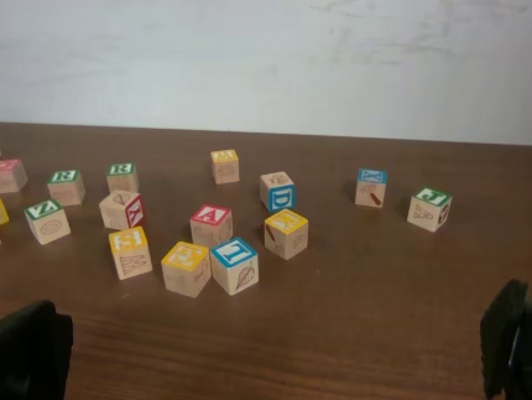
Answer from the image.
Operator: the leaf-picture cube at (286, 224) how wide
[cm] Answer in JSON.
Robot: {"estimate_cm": 4.0}
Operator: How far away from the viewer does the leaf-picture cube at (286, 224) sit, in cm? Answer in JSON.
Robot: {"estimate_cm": 37.3}
